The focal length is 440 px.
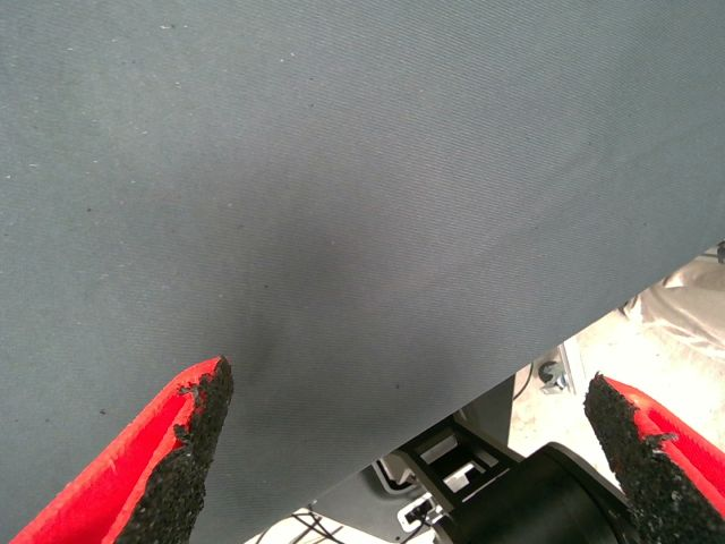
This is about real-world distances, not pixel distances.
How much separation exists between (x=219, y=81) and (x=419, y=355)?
0.434ft

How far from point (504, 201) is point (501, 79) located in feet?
0.17

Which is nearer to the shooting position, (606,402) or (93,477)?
(93,477)

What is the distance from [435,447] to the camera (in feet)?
2.38

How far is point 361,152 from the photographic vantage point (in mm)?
169

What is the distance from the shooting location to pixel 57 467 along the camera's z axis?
15.3cm

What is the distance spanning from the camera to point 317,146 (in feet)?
0.53

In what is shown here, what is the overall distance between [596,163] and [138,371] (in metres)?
0.21

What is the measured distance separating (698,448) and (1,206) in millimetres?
187

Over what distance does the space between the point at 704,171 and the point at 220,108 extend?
24.0 cm

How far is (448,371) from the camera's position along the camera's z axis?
200 millimetres

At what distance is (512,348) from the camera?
0.687ft

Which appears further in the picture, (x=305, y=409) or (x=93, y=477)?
(x=305, y=409)

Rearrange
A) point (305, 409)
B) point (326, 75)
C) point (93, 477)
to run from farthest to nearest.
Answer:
1. point (305, 409)
2. point (326, 75)
3. point (93, 477)

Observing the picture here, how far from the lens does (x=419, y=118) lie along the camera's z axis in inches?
6.84

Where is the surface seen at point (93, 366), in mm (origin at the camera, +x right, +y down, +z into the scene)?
(-96, 31, 151)

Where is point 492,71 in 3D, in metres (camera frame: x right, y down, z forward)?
(0.050, -0.084, 0.180)

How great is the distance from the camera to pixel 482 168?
187 millimetres

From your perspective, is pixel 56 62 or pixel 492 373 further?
pixel 492 373

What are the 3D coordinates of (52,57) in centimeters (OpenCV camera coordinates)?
(-9.6, -6.6, 13.2)

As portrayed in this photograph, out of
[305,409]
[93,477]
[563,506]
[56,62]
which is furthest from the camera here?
[563,506]

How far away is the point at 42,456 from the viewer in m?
0.15

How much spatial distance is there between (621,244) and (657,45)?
9.4 centimetres
